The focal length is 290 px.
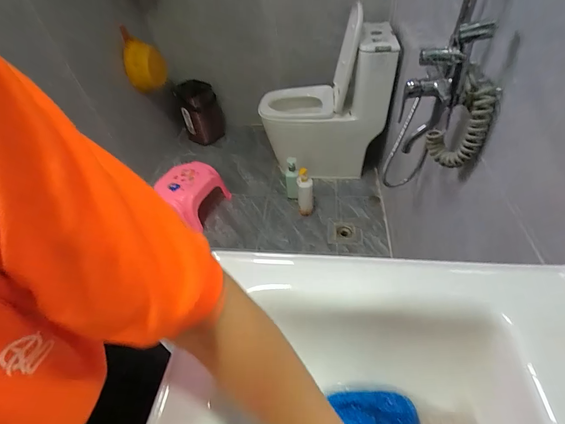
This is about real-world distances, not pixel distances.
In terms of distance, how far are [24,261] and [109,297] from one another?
0.045m

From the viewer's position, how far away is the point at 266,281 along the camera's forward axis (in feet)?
1.249

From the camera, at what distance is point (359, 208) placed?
147.4cm

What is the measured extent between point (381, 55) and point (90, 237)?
1.236 meters

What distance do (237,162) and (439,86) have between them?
5.113ft

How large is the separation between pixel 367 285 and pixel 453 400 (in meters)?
0.158

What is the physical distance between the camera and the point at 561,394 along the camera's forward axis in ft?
0.917

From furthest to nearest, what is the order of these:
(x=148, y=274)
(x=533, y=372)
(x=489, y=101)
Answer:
(x=489, y=101)
(x=533, y=372)
(x=148, y=274)

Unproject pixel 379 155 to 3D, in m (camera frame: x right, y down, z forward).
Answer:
(0.515, -0.300, 1.492)

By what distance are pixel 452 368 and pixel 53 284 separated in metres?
0.396

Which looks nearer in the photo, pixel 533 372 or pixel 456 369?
pixel 533 372

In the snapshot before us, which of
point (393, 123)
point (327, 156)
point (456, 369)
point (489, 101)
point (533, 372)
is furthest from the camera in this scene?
point (327, 156)

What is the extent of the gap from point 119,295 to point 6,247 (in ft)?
0.191

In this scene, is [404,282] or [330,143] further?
[330,143]

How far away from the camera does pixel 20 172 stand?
13.7 cm

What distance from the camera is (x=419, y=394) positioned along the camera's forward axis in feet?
1.126

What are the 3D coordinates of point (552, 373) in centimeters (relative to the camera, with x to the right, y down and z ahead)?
(27.9, 16.7, 28.8)

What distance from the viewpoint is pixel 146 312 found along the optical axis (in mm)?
187

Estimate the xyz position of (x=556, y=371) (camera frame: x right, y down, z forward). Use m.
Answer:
(0.282, 0.164, 0.288)

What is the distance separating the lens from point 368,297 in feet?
1.181

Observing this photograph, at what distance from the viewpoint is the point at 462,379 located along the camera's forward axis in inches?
12.90

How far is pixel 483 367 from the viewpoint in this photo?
1.045ft

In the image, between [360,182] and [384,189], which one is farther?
[360,182]
